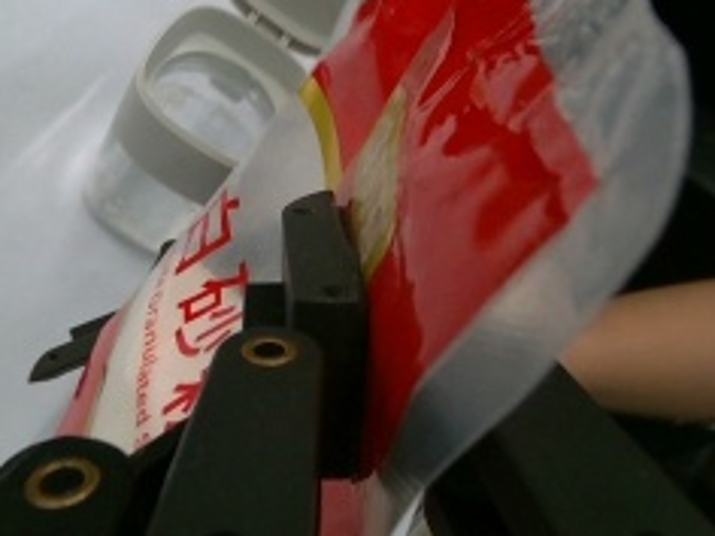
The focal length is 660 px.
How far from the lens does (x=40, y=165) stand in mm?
316

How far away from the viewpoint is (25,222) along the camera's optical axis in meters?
0.302

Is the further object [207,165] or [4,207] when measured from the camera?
[4,207]

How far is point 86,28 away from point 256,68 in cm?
13.0

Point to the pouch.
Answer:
(483, 149)

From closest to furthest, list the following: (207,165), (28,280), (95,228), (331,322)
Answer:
1. (331,322)
2. (207,165)
3. (28,280)
4. (95,228)

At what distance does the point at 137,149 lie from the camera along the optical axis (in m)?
0.262

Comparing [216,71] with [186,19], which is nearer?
[186,19]

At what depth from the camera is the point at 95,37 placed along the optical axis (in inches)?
14.15

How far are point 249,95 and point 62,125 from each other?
0.351 ft

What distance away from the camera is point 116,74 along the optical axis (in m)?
0.359

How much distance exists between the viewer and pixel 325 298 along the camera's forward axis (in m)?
0.087

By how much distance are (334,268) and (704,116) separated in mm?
501

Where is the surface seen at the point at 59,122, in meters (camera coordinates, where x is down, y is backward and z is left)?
(-0.077, -0.329, 0.158)

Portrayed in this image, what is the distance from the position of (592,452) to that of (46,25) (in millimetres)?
375

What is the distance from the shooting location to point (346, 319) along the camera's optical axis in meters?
0.087

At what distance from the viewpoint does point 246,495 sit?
0.182ft

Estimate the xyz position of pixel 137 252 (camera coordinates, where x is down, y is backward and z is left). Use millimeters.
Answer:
(-8, -329, 113)
